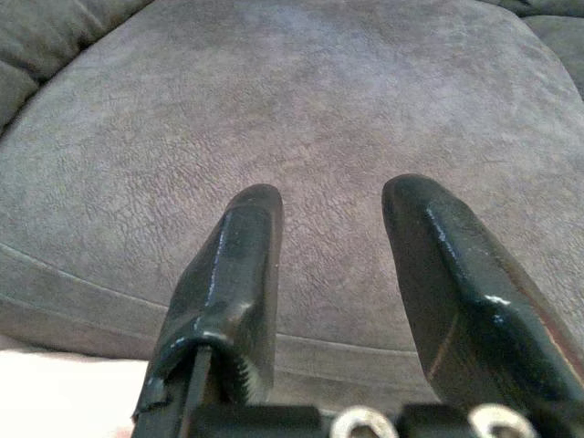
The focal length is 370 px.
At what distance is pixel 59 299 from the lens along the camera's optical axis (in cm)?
25.2

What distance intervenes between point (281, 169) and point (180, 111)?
0.295 ft

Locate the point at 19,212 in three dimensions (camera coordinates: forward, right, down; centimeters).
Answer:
(24.1, -18.0, 0.2)

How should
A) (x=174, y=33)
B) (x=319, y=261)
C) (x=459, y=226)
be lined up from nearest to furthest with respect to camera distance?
(x=459, y=226), (x=319, y=261), (x=174, y=33)

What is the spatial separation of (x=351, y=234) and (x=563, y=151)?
0.628 ft

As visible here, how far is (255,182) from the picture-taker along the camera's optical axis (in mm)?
248

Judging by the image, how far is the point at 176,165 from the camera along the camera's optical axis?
0.825ft

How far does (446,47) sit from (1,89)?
371 mm

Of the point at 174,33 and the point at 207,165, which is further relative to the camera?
the point at 174,33

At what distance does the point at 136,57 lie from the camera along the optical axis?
1.015 feet

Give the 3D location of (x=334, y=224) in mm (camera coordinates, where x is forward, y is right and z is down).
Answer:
(240, 27, 9)

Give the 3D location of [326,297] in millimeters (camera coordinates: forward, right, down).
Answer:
(234, 22, 56)

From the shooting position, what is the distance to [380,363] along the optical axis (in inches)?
9.68

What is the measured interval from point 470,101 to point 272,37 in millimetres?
180

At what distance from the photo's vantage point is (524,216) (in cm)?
25.3

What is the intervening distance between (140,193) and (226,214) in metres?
0.191

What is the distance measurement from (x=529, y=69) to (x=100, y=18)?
413 millimetres

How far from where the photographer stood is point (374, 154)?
10.29 inches

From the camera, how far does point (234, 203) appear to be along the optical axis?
0.259 feet

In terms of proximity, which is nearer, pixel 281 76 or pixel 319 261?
pixel 319 261

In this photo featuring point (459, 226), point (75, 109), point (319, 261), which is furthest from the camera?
point (75, 109)

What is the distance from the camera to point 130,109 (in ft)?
0.893

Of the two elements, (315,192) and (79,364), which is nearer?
(315,192)
